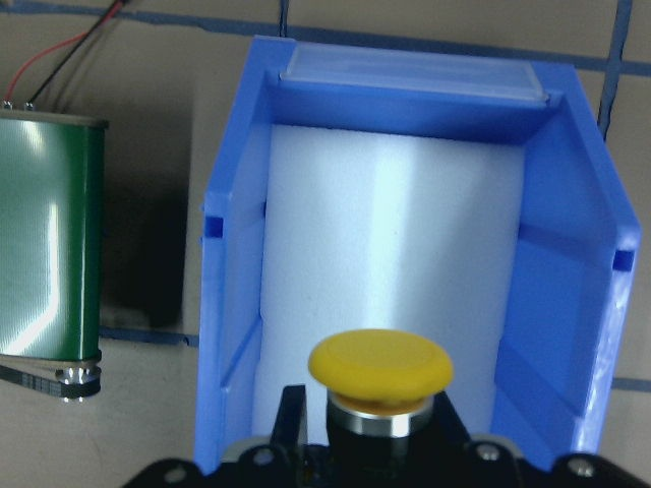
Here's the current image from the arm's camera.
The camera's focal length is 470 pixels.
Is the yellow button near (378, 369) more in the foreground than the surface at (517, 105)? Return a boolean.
True
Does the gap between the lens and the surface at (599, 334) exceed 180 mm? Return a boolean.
True
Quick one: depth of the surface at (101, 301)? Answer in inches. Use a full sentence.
Along the camera's viewing axis, the surface at (101, 301) is 14.4 in out.
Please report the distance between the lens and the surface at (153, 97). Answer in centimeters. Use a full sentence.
In camera coordinates, the surface at (153, 97) has a depth of 34.4 cm.
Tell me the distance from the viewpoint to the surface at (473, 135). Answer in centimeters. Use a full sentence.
Along the camera's viewing axis, the surface at (473, 135) is 31.1 cm out.
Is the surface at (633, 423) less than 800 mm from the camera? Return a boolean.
True
